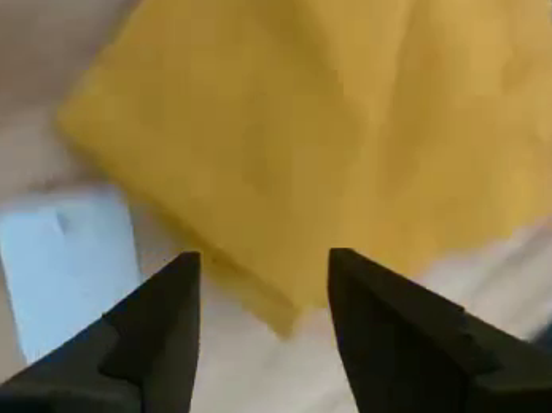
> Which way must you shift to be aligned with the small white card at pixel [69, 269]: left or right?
Left
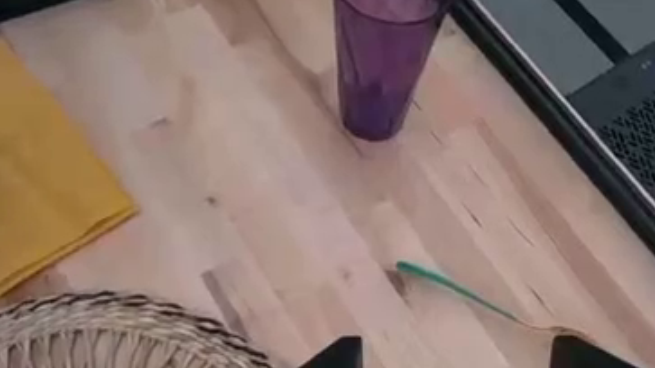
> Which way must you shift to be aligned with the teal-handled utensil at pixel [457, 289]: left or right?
Right
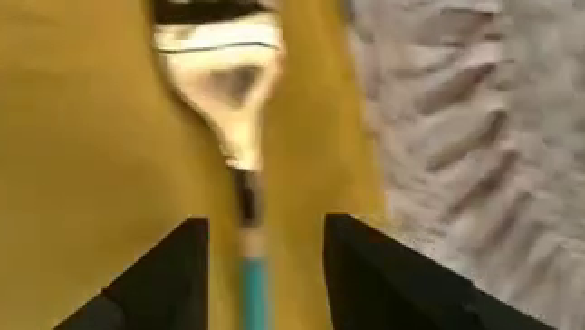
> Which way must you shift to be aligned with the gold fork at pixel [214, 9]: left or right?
Left
